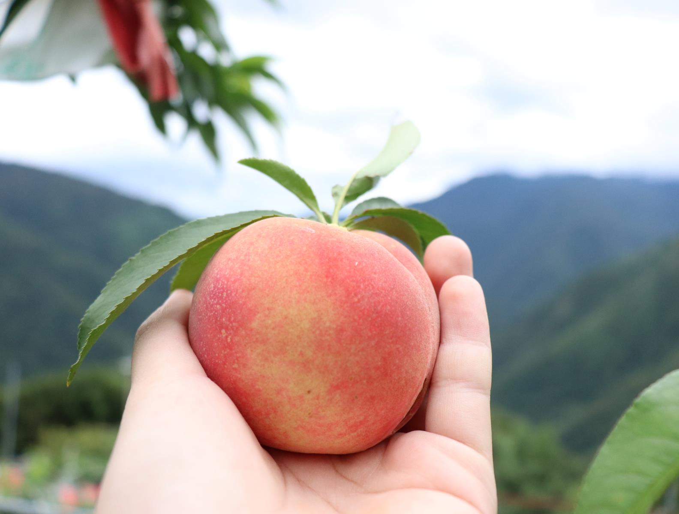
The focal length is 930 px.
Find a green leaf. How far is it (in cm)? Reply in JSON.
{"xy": [152, 270], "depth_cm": 29.8}
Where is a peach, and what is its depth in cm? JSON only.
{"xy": [317, 333], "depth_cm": 28.7}
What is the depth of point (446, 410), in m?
0.334
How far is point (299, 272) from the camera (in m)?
0.292
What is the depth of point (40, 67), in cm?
41.7
